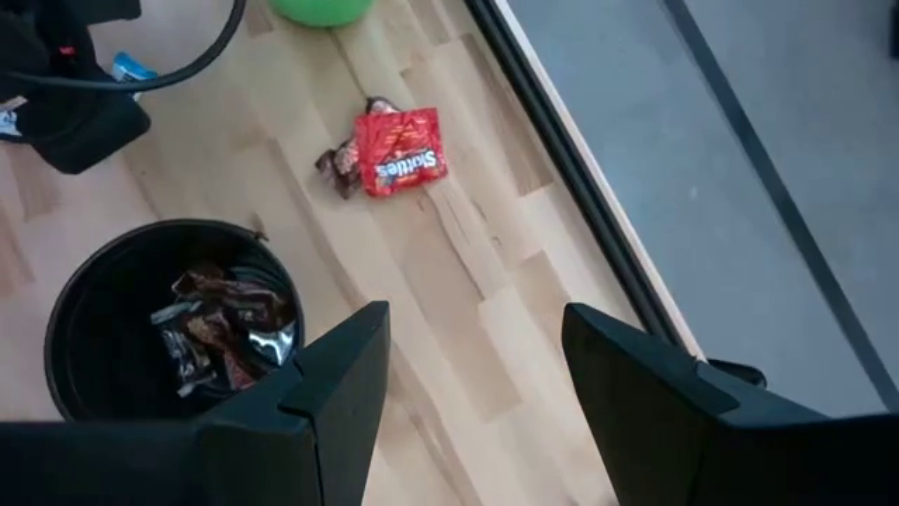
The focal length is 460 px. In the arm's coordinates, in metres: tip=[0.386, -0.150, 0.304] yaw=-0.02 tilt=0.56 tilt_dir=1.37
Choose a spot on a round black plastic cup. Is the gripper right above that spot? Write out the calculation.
Round black plastic cup: pixel (107, 363)
Spot straight below the gripper: (419, 335)
Gap right in the image ≈ -0.217 m
Gap up in the image ≈ -0.021 m
Image right, in the arm's axes = (cos(yaw), sin(yaw)) = (cos(-0.02), sin(-0.02)) = (1.000, -0.020)
Image up, in the arm's axes = (-sin(yaw), cos(yaw)) = (0.020, 1.000)
Move = gap right × image right + gap up × image up = -0.217 × (1.000, -0.020) + (-0.021) × (0.020, 1.000) = (-0.217, -0.017) m
Goal = tip + move = (0.386, -0.150) + (-0.217, -0.017) = (0.169, -0.167) m
Distance to move = √((-0.217)² + (-0.017)²) = 0.218 m
Lined up (within 0.02 m)? 0.218 ≥ 0.02, so no
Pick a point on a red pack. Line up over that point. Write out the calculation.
Red pack: pixel (398, 138)
Spot straight below the gripper: (419, 335)
Gap right in the image ≈ -0.024 m
Gap up in the image ≈ 0.175 m
Image right, in the arm's axes = (cos(yaw), sin(yaw)) = (cos(-0.02), sin(-0.02)) = (1.000, -0.020)
Image up, in the arm's axes = (-sin(yaw), cos(yaw)) = (0.020, 1.000)
Move = gap right × image right + gap up × image up = -0.024 × (1.000, -0.020) + 0.175 × (0.020, 1.000) = (-0.021, 0.175) m
Goal = tip + move = (0.386, -0.150) + (-0.021, 0.175) = (0.365, 0.025) m
Distance to move = √((-0.021)² + 0.175²) = 0.176 m
Already lined up (within 0.02 m)? 0.176 ≥ 0.02, so no
